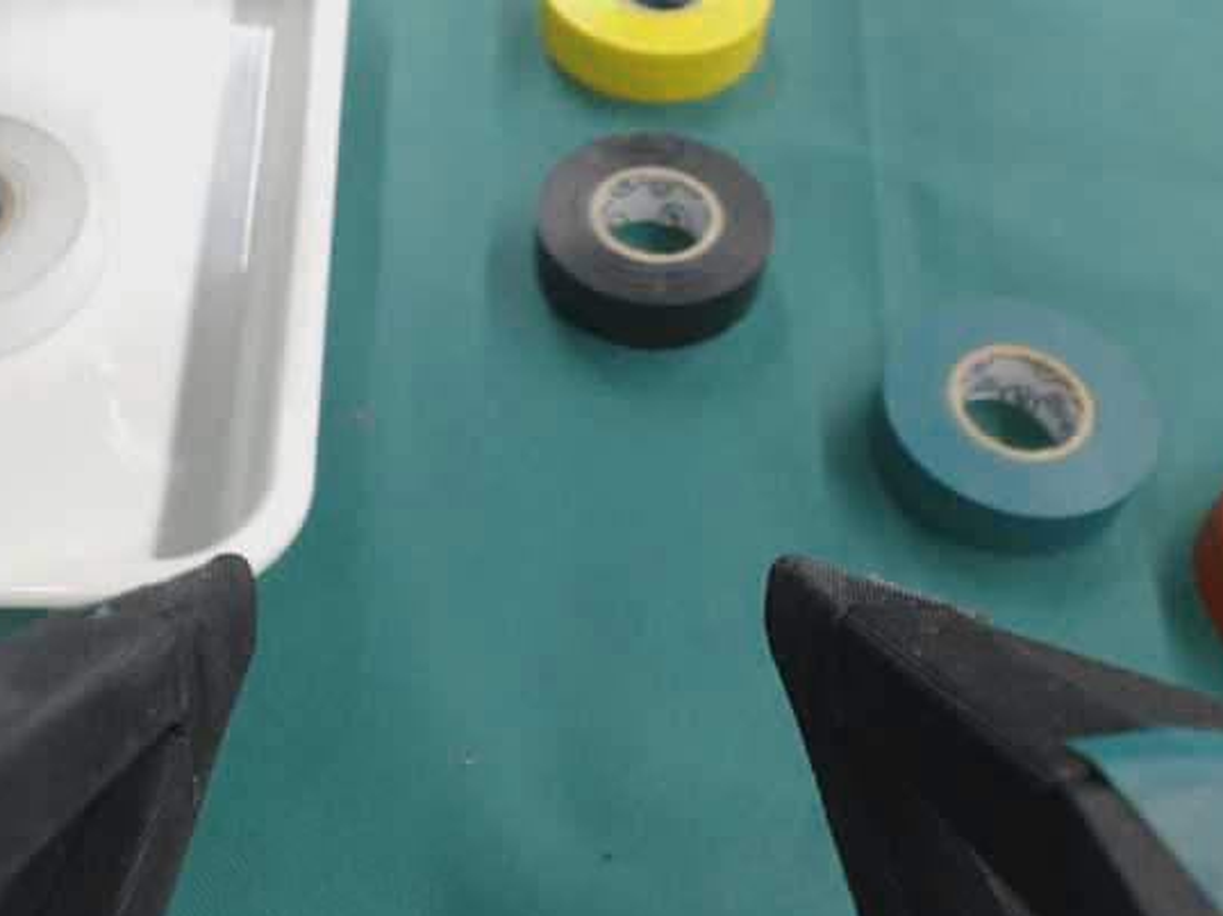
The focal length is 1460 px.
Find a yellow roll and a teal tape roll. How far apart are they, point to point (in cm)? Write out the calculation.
Yellow roll: at (635, 51), depth ≈ 44.6 cm
Teal tape roll: at (1017, 437), depth ≈ 39.0 cm
Difference in the image plane ≈ 15.6 cm
Depth difference = 44.6 - 39.0 = 5.6 cm
Distance = √(difference in the image plane² + depth difference²) = √(15.6² + 5.6²) = 16.6 cm
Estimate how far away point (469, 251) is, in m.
0.422
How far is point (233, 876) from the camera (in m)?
0.315
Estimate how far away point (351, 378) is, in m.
0.393
